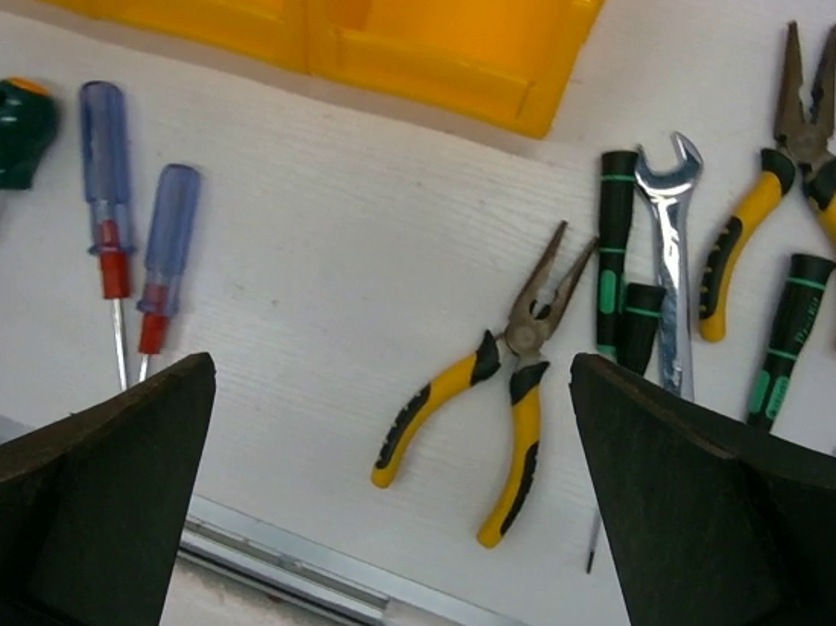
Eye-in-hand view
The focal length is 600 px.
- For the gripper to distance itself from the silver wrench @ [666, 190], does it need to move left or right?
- Left
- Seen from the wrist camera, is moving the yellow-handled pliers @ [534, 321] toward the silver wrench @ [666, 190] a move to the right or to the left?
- Right
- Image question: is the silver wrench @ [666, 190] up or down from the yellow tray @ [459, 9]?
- Down
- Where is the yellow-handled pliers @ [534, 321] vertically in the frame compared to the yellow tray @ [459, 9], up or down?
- Down
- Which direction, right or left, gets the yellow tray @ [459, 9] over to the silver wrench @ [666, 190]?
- Right
